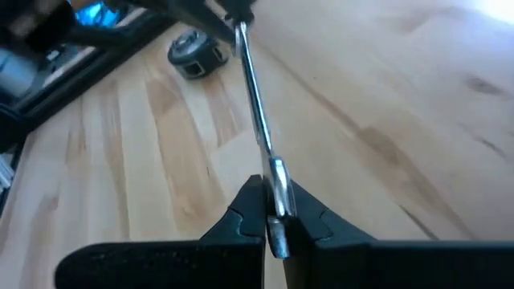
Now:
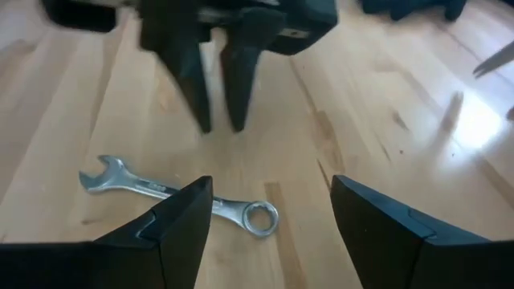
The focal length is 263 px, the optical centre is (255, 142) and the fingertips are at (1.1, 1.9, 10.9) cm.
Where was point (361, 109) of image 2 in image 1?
[419, 96]
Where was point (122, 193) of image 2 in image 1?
out of view
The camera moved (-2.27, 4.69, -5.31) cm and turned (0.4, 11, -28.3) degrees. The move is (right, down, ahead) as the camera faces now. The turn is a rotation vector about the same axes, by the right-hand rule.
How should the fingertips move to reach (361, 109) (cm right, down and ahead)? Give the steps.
In image 1: (419, 96)
Lens distortion: small
Corrected for the turn = (419, 96) rotated by (-0.4, -11, 28.3) degrees = (359, 166)
Disparity in y = 166 - 109 = 57 px
Pixels from centre = 166 - 142 = 24 px
Depth = (focal length * move down - pixels from centre * move ahead) / disparity = (263 * 4.69 - 24 * (-5.31)) / 57 = (1233.47 - (-127.44)) / 57 = 1360.91 / 57 = 23.9 cm
Right of the camera = (x - centre x) * depth / focal length = (361 - 255) * 23.9 / 263 = 9.6 cm
Down from the camera = (y - centre y) * depth / focal length = (109 - 142) * 23.9 / 263 = -3.0 cm
From the fingertips = (right, down, depth) - fingertips = (9.6, -3.0, 23.9) - (1.1, 1.9, 10.9) = (8.5, -4.9, 13.0) cm
Would the fingertips close on that exact spot? no
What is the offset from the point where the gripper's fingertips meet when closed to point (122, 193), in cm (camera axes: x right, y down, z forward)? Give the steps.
In image 1: out of view, so can't triangulate
Depth by eye ~ 17.9 cm
Right of the camera ~ -9.2 cm
Down from the camera ~ 3.5 cm
From the fingertips = (right, down, depth) - fingertips = (-9.2, 3.5, 17.9) - (1.1, 1.9, 10.9) = (-10.3, 1.6, 7.0) cm
Would the fingertips close on that exact spot? no
